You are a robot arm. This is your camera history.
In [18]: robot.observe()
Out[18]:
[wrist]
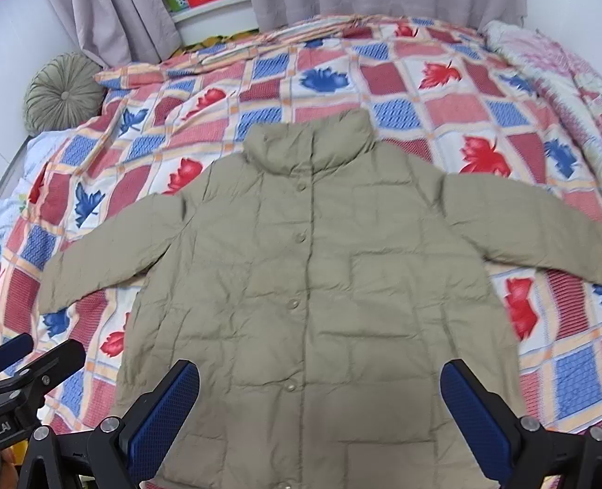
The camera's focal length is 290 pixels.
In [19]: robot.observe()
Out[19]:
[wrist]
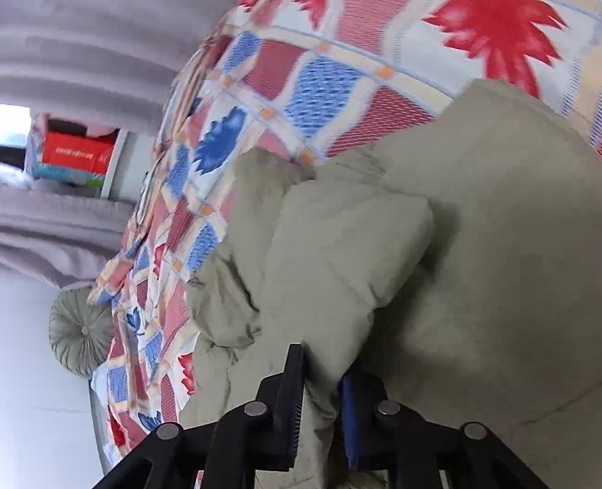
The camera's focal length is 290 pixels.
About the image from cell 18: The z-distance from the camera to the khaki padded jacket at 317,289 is 37.0 centimetres.
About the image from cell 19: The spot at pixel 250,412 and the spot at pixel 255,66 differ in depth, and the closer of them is the spot at pixel 250,412.
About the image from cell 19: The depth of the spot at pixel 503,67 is 13.4 centimetres.
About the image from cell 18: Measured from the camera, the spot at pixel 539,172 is 38.9 centimetres away.
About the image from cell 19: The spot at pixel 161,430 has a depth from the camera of 6.3 centimetres.
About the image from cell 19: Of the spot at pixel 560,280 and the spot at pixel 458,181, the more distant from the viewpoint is the spot at pixel 458,181.
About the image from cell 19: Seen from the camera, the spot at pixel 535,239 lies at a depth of 9.7 centimetres.
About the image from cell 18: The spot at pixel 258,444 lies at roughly 25.9 centimetres from the camera.
